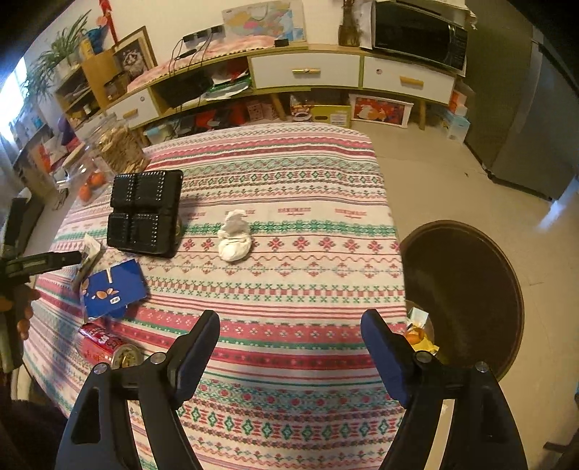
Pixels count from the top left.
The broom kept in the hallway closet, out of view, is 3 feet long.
[request] Tell me which of the crumpled white tissue at (234, 237) and the cabinet at (308, 72) is more distant from the lens. Answer in a sentence.
[reply] Of the pair the crumpled white tissue at (234, 237) and the cabinet at (308, 72), the one farther out is the cabinet.
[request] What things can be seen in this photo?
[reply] A cloth-covered table holds a black tray, a blue box, a red can, a crumpled white item and a clear jar, with a round bin, drawers, a microwave and a plant around it.
[request] Give me the depth of the dark round bin at (463, 297). Answer in a sentence.
[reply] Measured from the camera, the dark round bin at (463, 297) is 34.2 cm away.
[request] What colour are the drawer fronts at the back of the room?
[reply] White
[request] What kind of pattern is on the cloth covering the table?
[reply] Stripes with small geometric shapes
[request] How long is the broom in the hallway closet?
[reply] 3 feet
[request] I need the actual distance from the cabinet at (308, 72) to the dark round bin at (463, 297), not the on-screen one. Answer in a sentence.
[reply] The 3D distance between the cabinet at (308, 72) and the dark round bin at (463, 297) comes to 99.2 cm.
[request] Camera distance of the black plastic tray at (147, 213)? Answer in a sentence.
[reply] From the look of it, the black plastic tray at (147, 213) is 22.2 cm from the camera.
